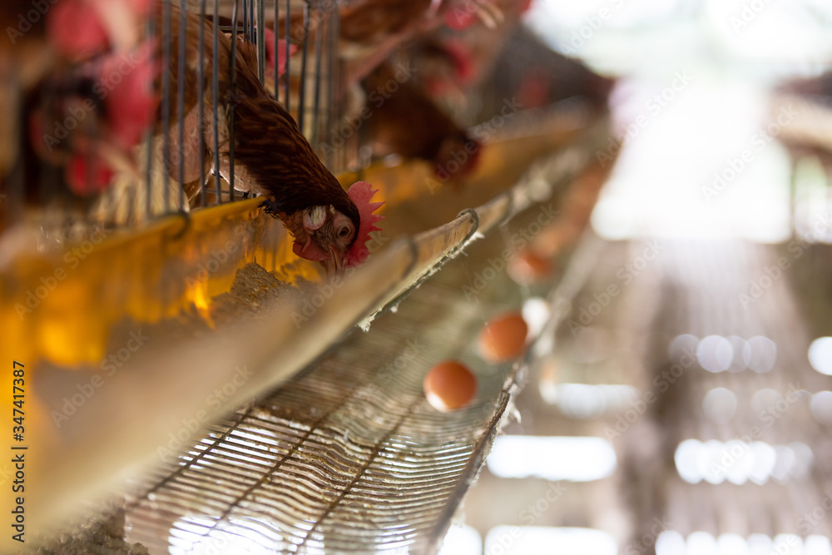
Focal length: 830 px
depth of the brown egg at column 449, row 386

30.6 in or so.

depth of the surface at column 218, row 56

22.6 in or so.

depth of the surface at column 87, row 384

15.4 in or so.

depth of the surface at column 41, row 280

16.0 in or so.

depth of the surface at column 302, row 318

16.5 in or so.

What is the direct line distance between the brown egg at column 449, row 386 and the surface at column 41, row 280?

Approximately 17.3 in.

